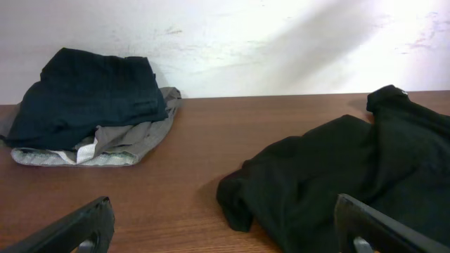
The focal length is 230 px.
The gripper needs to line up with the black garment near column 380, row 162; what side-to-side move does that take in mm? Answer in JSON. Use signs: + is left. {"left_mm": -236}
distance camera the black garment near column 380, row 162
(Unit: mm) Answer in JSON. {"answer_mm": 344}
